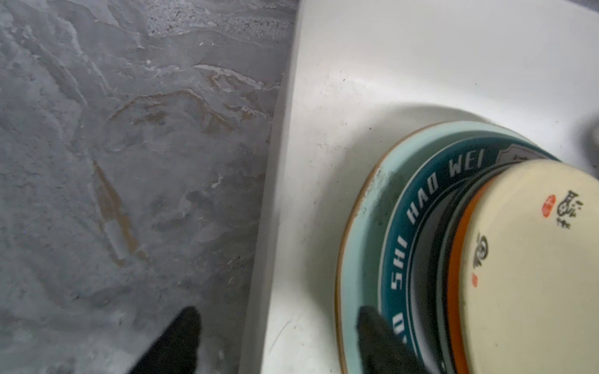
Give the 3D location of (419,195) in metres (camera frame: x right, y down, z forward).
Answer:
(0.064, 0.004, 0.147)

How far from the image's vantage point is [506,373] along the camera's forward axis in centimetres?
13.3

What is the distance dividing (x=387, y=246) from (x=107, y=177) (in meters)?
0.145

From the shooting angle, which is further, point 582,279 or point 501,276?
point 582,279

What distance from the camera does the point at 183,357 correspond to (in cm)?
8.1

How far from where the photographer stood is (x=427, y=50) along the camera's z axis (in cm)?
16.6

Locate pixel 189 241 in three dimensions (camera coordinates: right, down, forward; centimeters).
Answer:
(-5.8, 2.6, 13.6)

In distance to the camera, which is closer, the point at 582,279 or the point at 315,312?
the point at 315,312

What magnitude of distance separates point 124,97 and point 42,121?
1.58 inches

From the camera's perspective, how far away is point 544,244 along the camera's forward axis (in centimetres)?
16.8

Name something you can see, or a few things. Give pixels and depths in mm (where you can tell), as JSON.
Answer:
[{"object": "cream plate", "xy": [560, 279], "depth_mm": 168}, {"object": "orange plate", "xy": [458, 251], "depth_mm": 137}, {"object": "black plate", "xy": [432, 239], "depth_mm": 147}, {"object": "marble table", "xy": [53, 158], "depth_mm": 123}, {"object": "plastic bin", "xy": [288, 158]}, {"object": "mint-green plate", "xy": [359, 247], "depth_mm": 127}]

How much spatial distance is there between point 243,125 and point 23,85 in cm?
11.5

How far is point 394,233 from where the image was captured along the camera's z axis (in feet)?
0.449

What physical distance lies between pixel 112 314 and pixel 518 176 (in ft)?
0.725

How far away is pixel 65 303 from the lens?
116 mm

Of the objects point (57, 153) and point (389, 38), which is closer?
point (57, 153)

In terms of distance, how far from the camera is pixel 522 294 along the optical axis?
0.152 metres

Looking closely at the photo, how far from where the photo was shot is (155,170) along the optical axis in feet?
0.446
